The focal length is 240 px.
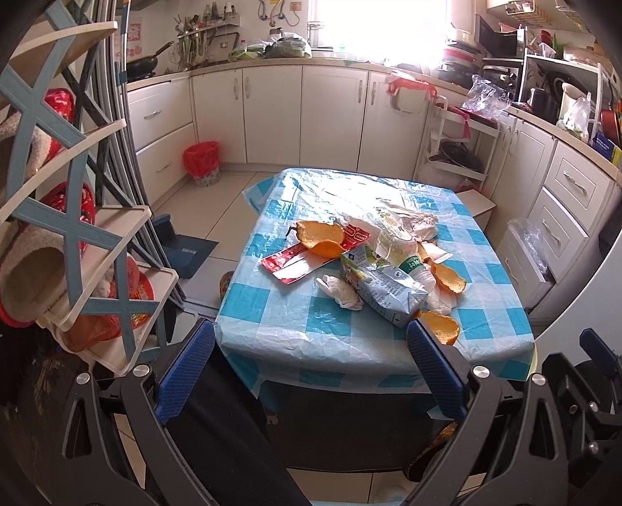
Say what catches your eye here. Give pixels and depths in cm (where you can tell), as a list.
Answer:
- blue-checked plastic cloth (272, 308): 29.9 cm
- red-lined bin (201, 162): 128.2 cm
- crumpled tissue (342, 292): 30.8 cm
- crushed drink carton (389, 292): 28.7 cm
- red wrapper (292, 265): 35.6 cm
- shelf rack (78, 234)

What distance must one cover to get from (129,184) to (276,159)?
3.659 ft

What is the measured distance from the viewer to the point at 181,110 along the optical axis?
114.6 centimetres

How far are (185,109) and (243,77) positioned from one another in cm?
42.7

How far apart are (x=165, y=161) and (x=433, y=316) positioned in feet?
4.791

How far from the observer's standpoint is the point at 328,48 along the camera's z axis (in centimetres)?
130.4

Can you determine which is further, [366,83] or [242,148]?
[242,148]

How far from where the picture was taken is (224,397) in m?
0.232

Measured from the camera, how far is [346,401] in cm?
56.7

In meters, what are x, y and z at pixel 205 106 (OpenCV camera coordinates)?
(-0.670, -0.944, 1.230)

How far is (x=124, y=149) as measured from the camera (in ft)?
1.314

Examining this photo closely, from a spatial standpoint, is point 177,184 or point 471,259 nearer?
point 471,259

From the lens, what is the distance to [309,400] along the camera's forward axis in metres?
0.569

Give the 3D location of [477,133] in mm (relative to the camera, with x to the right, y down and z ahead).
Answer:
(994, -710, 1026)

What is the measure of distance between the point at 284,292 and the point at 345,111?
1236 millimetres

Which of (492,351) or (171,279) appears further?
(171,279)

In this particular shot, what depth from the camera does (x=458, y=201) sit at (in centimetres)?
54.9

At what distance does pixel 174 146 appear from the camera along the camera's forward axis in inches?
46.61
